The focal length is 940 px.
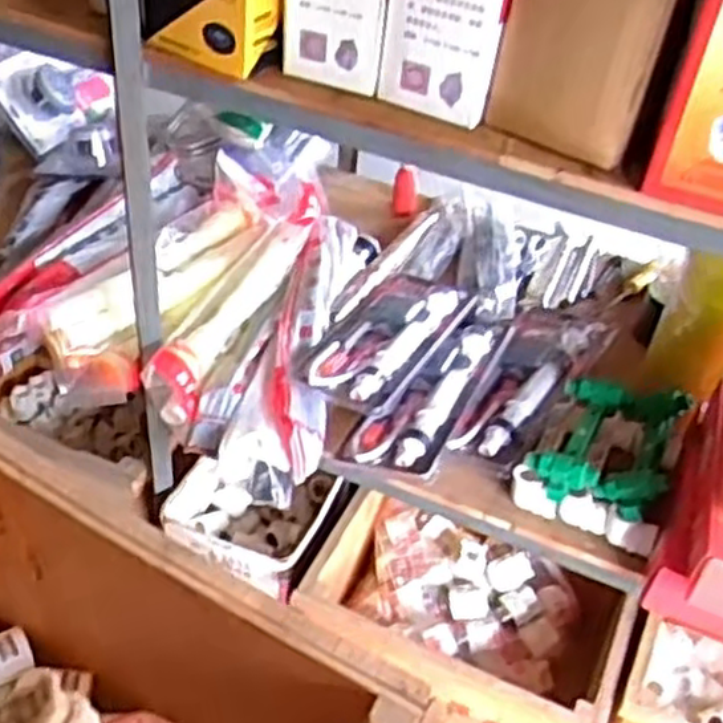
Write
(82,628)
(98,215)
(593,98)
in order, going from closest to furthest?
1. (82,628)
2. (593,98)
3. (98,215)

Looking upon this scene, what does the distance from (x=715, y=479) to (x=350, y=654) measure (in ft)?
2.299

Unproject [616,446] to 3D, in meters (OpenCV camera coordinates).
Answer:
(0.337, 0.113, 1.262)

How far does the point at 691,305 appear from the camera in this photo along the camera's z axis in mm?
1152

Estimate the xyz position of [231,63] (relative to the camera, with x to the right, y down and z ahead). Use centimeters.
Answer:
(-11.7, -26.7, 84.1)

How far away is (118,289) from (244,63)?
459mm

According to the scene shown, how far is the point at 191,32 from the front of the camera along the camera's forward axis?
0.848 meters

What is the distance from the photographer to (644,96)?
30.06 inches

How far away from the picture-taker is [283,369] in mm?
1191

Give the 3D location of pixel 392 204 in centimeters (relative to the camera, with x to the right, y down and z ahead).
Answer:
(4.8, -25.0, 151.4)

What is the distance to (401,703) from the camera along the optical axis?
511 millimetres

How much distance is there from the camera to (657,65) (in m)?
0.749

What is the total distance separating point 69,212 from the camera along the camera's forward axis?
4.519 ft

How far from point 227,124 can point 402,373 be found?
0.469 m

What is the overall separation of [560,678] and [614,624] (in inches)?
6.95

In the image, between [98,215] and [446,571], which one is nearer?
[98,215]

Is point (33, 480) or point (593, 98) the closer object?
point (33, 480)

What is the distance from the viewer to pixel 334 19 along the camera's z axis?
0.817 meters

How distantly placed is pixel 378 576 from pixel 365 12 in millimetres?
958

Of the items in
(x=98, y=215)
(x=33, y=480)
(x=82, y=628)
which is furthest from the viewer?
(x=98, y=215)

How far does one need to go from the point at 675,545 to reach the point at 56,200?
980 mm

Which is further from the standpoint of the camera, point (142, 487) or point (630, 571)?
point (142, 487)

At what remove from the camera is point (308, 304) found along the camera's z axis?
1.271m
